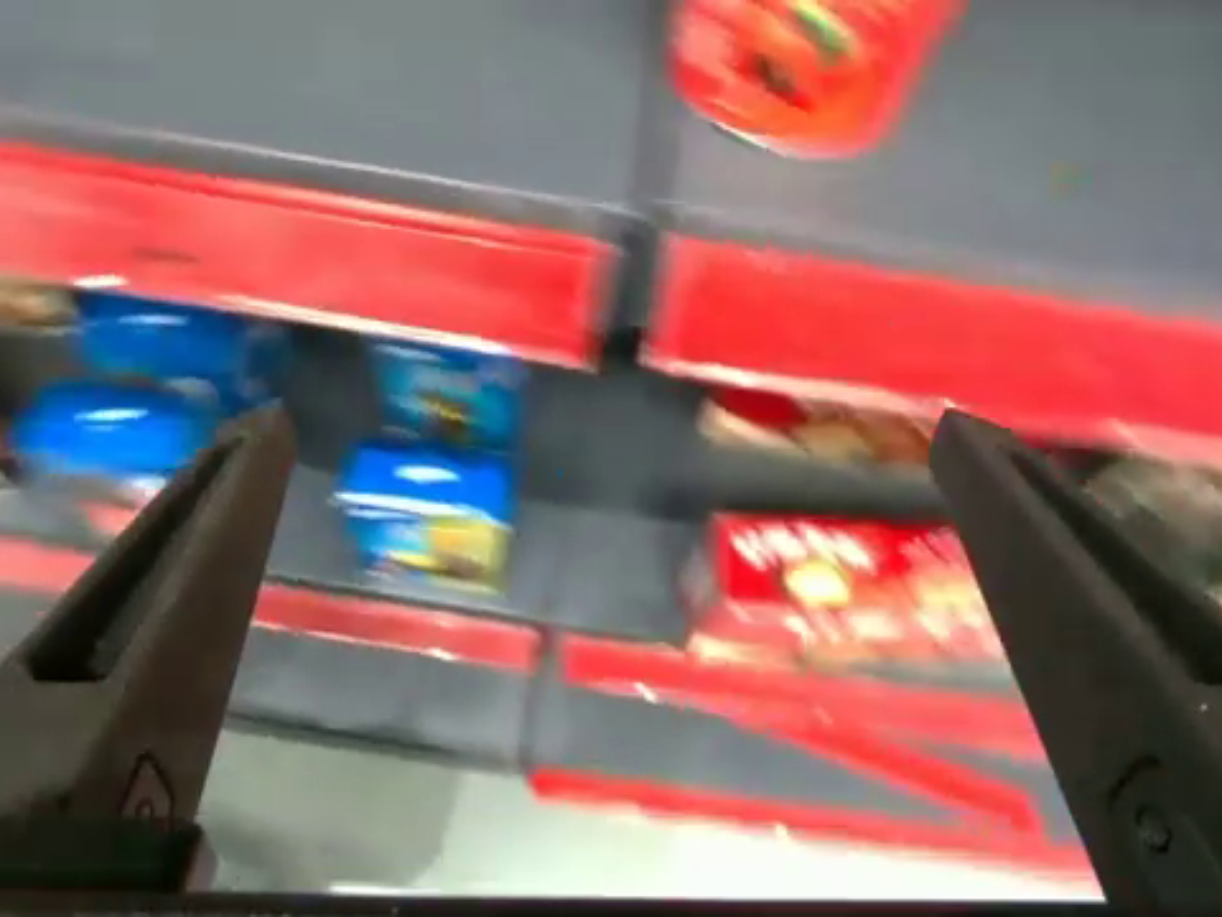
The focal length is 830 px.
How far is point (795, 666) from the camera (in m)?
0.616
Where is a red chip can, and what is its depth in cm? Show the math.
Pixel: (805, 59)
Endpoints: (675, 78), (915, 78)
Size in the image = 915 - 675 = 240 px
True size ≈ 7.4 cm
Distance from the camera = focal length · true size / size in the image = 830 · 7.4 / 240 = 25.6 cm
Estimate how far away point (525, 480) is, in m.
0.673
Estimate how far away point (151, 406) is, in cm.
52.4
